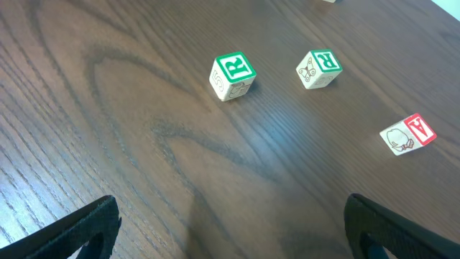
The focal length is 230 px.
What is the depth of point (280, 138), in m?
0.22
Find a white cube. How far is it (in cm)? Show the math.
Position in the image: (410, 135)
Endpoints: (401, 120), (415, 149)
Span in the image = √((415 − 401)² + (149 − 120)²) = 32 px
Actual span ≈ 3.1 cm
Distance = focal length × actual span ÷ span in the image = 230 × 3.1 ÷ 32 = 22.3 cm
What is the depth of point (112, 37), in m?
0.22
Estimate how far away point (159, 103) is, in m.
0.21
